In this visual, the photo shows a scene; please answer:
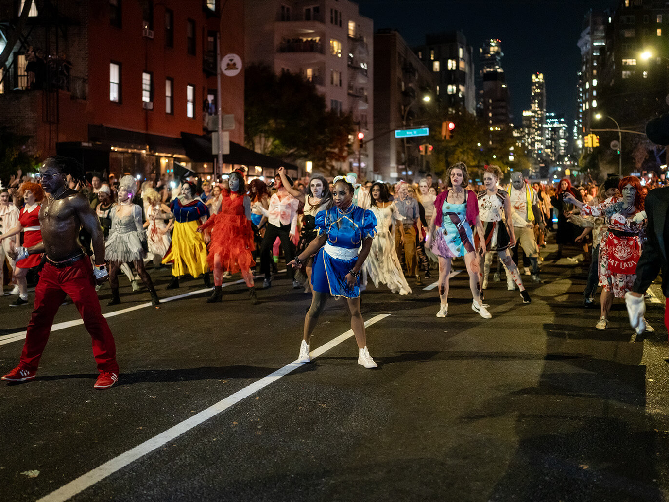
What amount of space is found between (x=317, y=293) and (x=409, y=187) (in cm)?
1013

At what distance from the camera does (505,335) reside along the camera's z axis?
872 centimetres

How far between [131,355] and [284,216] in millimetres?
6074

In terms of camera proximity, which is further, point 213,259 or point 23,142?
point 23,142

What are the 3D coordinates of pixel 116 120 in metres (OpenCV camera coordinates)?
(-8.54, -5.11, 29.35)

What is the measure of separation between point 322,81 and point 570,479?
2255 inches

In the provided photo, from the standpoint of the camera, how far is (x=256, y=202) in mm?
14274

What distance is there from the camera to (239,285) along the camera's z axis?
45.0 feet

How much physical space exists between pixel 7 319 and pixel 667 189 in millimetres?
8624

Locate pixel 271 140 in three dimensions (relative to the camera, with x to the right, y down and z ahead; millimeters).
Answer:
(-4236, -7396, 50158)

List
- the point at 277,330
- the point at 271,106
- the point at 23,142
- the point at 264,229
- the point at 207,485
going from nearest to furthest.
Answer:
the point at 207,485 < the point at 277,330 < the point at 264,229 < the point at 23,142 < the point at 271,106

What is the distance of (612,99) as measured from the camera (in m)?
76.3

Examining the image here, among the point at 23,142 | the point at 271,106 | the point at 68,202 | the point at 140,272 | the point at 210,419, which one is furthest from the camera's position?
the point at 271,106

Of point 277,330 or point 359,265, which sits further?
point 277,330

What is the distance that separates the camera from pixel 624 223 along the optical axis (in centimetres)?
858

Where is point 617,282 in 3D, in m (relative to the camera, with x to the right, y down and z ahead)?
(3.33, 0.37, 8.80)

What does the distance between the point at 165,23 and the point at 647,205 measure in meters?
31.4

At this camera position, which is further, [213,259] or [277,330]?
[213,259]

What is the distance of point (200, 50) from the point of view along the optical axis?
1415 inches

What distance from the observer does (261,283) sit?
1393cm

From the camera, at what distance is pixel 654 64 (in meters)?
67.2

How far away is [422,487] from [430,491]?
7cm

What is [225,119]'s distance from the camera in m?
28.7
